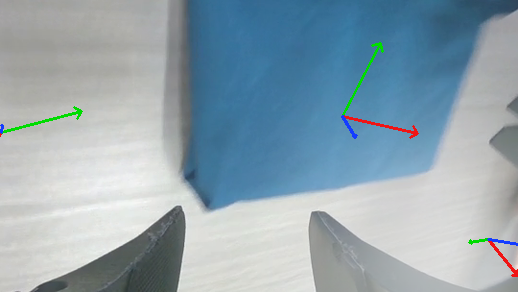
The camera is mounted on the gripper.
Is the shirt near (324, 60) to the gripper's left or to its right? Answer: right
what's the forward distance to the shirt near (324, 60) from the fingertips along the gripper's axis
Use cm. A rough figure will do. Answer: 11
